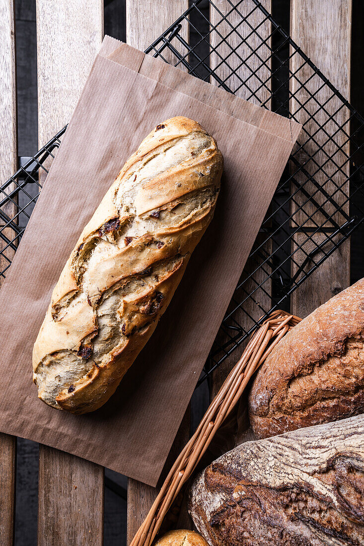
[INFO] the baguette-style bread loaf at (126, 266) length: 290 millimeters
[INFO] the baguette-style bread loaf at (126, 266) camera distance: 453 millimeters
[INFO] required jaw opening for the baguette-style bread loaf at (126, 266): 97 millimeters
